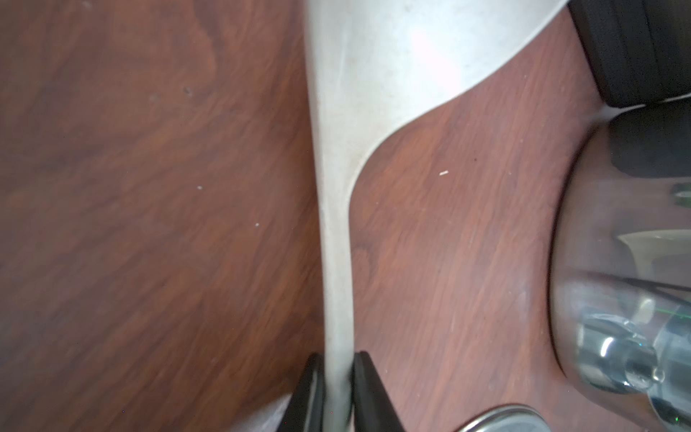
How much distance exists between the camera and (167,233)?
68 mm

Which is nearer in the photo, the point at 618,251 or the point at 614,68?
the point at 618,251

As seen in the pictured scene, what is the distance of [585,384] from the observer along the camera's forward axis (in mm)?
173

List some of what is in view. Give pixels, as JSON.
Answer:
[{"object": "cream-white spoon", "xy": [335, 223]}]

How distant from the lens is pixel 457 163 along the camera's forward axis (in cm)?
12.1

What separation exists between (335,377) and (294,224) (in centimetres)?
4.8

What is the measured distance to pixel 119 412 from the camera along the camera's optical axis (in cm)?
6.5

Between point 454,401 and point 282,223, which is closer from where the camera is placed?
point 282,223

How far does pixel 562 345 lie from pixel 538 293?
0.042 metres

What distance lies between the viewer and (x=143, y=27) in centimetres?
6.2

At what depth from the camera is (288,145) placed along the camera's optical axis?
0.264 feet

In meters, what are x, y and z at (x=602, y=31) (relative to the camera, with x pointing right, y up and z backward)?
(0.175, 0.120, -0.162)

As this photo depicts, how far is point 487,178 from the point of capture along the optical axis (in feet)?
0.435

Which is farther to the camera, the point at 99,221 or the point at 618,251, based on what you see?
the point at 618,251

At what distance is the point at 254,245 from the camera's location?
0.078 m

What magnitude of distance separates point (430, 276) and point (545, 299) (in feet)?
0.392

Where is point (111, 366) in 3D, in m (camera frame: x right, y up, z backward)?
(-0.060, -0.035, -0.064)
